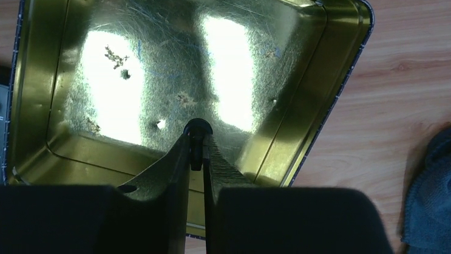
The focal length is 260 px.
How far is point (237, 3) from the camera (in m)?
0.173
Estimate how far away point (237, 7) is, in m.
0.174
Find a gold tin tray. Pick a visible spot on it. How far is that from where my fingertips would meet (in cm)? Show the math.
Where the fingertips would meet: pixel (197, 141), depth ≈ 14.9 cm
Gold tin tray: pixel (162, 44), depth ≈ 17.9 cm
Forward = object depth - fingertip depth = 17.9 - 14.9 = 3.0 cm
Right of the fingertips ≈ -2.5 cm
Down from the fingertips ≈ -6.3 cm
Distance = √(forward² + right² + down²) = √(3.0² + (-2.5)² + (-6.3)²) = 7.4 cm
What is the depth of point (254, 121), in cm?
20.3
